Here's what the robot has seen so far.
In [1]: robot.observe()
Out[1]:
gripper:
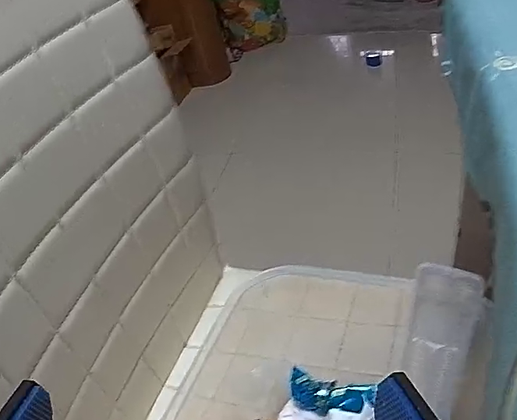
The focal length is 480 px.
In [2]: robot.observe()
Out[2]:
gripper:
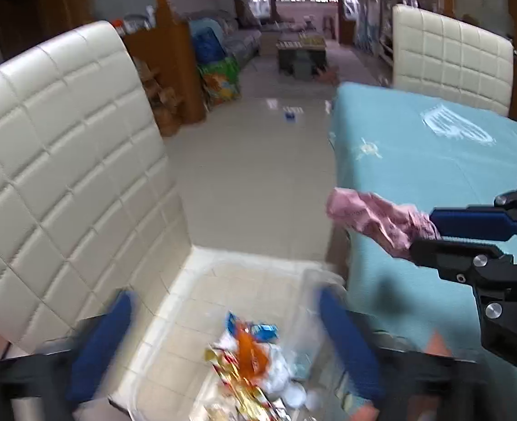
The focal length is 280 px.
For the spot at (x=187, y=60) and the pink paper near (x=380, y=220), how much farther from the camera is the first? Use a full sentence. With the pink paper near (x=380, y=220) set to zero depth, the spot at (x=187, y=60) sits at 171.8 cm.
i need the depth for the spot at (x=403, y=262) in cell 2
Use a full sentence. From the look of it, the spot at (x=403, y=262) in cell 2 is 20.8 cm from the camera.
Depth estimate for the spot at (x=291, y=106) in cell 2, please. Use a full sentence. The camera depth at the spot at (x=291, y=106) in cell 2 is 233.7 cm.
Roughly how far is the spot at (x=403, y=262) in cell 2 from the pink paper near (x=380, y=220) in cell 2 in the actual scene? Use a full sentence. The Euclidean distance from the spot at (x=403, y=262) in cell 2 to the pink paper near (x=380, y=220) in cell 2 measures 8.4 cm.
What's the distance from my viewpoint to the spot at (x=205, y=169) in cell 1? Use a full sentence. The depth of the spot at (x=205, y=169) in cell 1 is 170.7 cm.
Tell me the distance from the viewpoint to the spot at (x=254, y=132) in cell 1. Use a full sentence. In camera coordinates, the spot at (x=254, y=132) in cell 1 has a depth of 184.0 cm.
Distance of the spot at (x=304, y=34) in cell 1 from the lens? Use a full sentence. The estimated depth of the spot at (x=304, y=34) in cell 1 from the camera is 261.8 cm.
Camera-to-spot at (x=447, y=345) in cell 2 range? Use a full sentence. The depth of the spot at (x=447, y=345) in cell 2 is 14.9 cm.
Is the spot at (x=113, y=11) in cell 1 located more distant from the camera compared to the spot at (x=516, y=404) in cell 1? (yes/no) yes
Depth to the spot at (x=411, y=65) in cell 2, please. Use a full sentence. The spot at (x=411, y=65) in cell 2 sits 55.1 cm from the camera.
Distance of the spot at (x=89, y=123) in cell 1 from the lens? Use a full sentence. The estimated depth of the spot at (x=89, y=123) in cell 1 from the camera is 39.3 cm.
